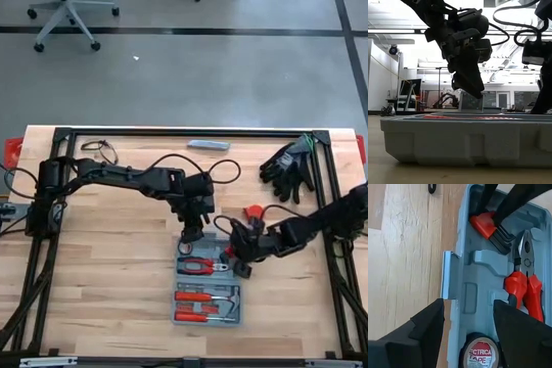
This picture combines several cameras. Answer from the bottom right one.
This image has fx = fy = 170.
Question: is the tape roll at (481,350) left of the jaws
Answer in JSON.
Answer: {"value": false}

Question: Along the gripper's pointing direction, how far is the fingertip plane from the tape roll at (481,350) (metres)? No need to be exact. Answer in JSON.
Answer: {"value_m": 0.03}

